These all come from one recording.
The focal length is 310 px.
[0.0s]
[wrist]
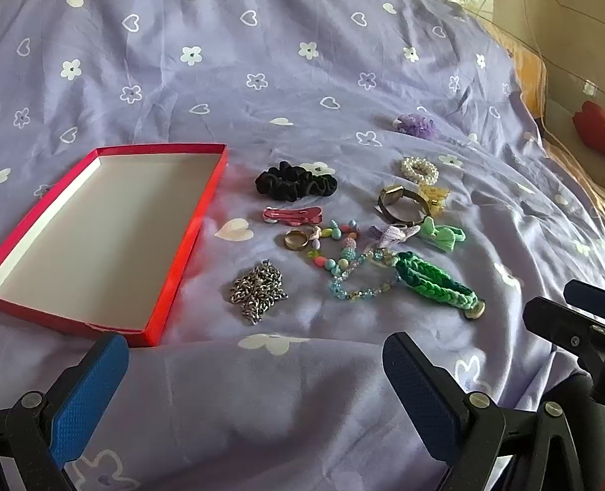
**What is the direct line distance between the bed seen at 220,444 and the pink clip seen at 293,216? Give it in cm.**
22.0cm

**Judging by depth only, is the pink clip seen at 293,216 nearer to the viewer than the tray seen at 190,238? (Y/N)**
N

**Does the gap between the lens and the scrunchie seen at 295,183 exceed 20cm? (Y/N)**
Y

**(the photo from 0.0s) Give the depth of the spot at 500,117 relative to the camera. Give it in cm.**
65.8cm

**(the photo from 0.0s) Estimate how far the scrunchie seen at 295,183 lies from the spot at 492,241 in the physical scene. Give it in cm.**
23.3cm

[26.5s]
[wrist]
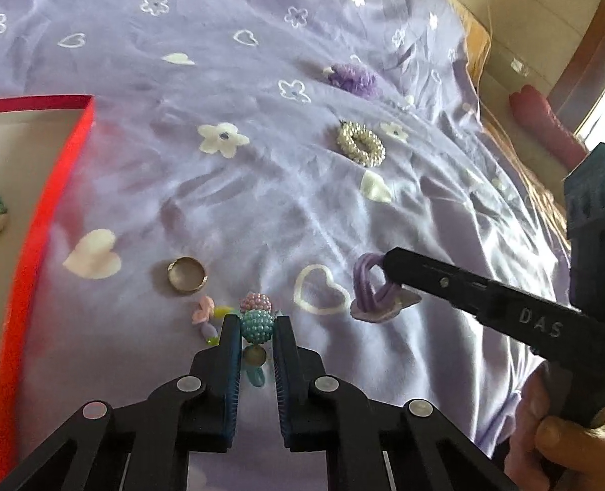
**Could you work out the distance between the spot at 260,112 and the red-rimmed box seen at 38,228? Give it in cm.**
22.4cm

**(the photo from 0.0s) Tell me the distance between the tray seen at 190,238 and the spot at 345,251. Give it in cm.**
13.7cm

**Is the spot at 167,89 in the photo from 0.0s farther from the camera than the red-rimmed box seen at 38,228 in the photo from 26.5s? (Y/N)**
Y

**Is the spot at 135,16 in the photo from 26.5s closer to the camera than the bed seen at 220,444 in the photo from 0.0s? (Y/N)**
N

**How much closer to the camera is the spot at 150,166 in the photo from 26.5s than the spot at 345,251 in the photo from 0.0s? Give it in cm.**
6.7cm

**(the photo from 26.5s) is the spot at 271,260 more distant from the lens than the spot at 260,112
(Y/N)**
N

